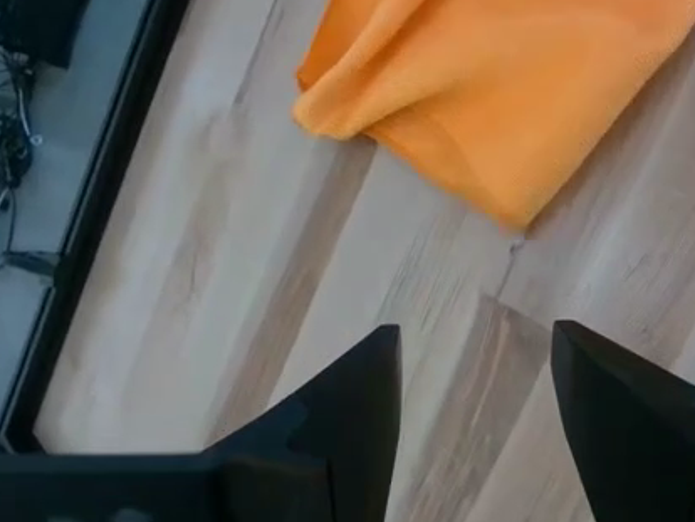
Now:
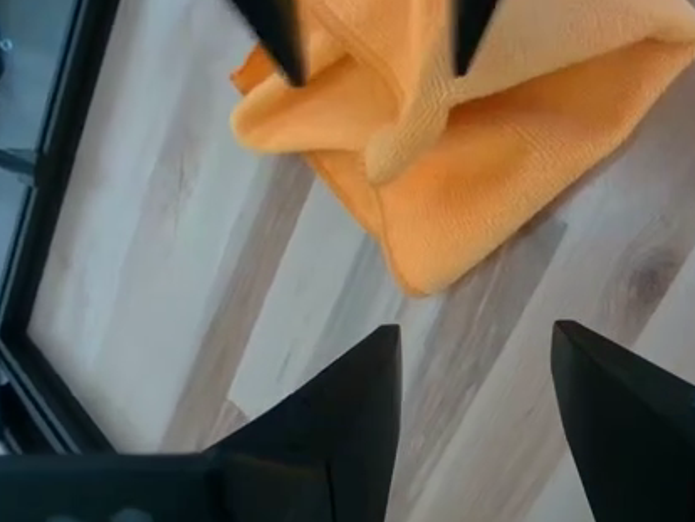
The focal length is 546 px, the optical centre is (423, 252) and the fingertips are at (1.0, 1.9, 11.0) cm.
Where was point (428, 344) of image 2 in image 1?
[427, 451]
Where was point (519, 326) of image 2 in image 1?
[515, 429]
